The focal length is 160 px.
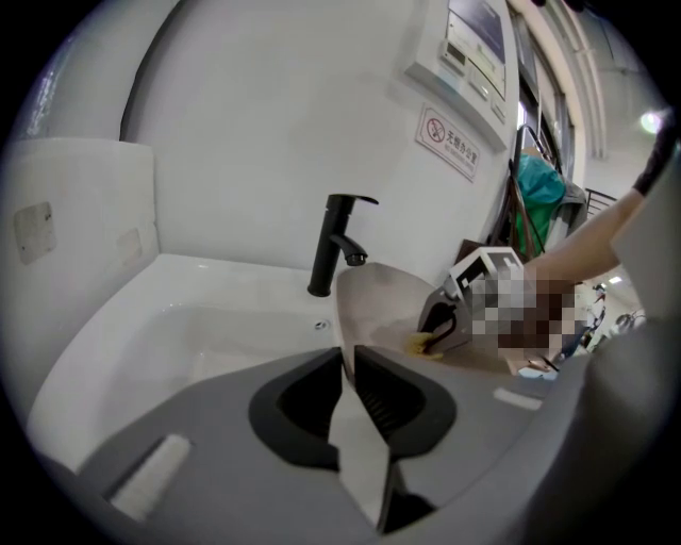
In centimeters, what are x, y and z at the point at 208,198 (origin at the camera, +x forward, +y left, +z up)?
(24.9, 26.9, 14.4)

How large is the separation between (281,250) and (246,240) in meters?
0.079

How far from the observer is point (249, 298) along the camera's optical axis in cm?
24.8

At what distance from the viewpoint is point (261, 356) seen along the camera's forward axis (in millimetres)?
198

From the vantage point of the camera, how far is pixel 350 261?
7.75 inches

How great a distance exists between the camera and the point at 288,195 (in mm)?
296

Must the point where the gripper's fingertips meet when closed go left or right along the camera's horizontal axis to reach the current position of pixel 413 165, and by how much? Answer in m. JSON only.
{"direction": "right", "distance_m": 0.164}

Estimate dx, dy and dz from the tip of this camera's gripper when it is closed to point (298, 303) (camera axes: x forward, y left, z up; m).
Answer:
(0.162, 0.085, -0.006)

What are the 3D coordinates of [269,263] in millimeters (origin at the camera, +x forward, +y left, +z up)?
(340, 163, 15)

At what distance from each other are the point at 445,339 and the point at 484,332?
3.58 inches

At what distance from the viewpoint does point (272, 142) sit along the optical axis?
0.798 ft

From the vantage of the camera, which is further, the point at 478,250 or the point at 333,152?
the point at 333,152

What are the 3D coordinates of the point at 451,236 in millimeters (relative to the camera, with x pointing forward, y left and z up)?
(448, -347, 106)

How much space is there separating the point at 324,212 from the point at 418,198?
0.246 metres

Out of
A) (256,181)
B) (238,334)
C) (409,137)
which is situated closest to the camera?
(238,334)

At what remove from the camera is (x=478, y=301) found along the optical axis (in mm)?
141

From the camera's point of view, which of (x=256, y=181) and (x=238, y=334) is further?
(x=256, y=181)

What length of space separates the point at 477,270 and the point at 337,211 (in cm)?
20.0

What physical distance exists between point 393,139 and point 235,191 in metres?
0.354

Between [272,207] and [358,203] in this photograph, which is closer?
[272,207]

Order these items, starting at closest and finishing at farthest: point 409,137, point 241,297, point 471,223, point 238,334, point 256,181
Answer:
point 238,334 → point 241,297 → point 256,181 → point 409,137 → point 471,223

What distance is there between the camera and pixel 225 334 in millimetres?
193

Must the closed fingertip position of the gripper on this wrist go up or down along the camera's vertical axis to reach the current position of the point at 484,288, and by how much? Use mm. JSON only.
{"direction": "up", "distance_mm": 34}

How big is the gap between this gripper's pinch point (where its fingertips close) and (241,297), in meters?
0.225

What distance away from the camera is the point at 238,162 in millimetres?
241

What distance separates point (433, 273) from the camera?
48.8 cm

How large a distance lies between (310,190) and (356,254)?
0.199 meters
